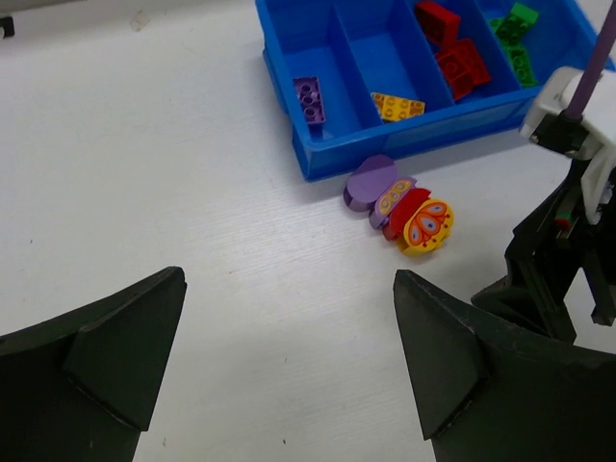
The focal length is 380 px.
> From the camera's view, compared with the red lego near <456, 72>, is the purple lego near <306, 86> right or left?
left
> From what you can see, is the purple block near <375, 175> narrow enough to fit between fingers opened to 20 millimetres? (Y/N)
N.
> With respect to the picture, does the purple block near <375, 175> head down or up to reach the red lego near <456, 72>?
up
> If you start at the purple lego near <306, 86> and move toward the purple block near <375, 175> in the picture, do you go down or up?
down
